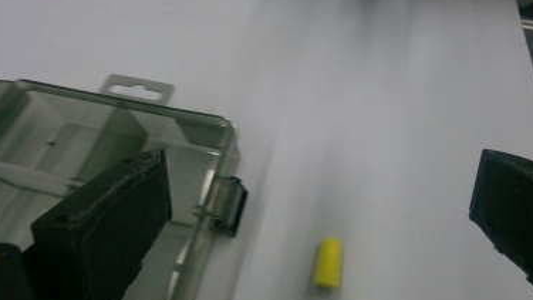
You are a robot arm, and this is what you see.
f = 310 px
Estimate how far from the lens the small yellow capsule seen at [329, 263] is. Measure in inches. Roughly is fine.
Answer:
6 in.
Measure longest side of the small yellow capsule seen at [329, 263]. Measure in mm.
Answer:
24 mm.
